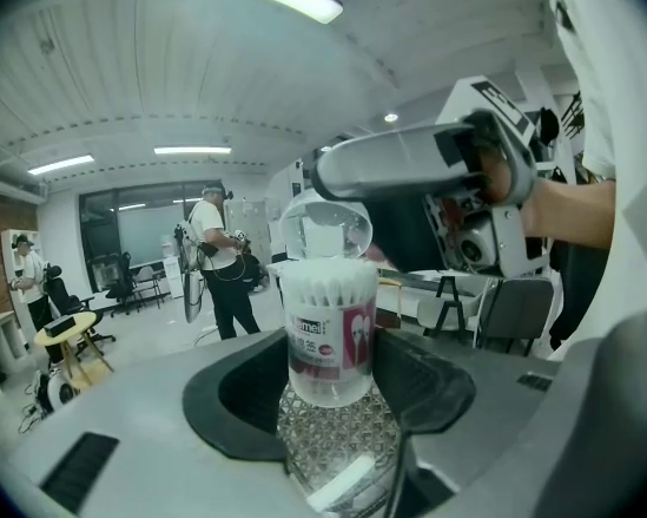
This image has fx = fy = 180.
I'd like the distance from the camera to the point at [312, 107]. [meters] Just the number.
2.11
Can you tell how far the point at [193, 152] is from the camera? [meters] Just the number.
2.81
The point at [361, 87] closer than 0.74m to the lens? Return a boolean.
False
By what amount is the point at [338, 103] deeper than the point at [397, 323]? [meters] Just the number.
0.78
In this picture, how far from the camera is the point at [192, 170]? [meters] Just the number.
3.39
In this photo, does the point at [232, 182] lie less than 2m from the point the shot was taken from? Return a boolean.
False
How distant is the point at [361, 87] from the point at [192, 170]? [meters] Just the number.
4.01
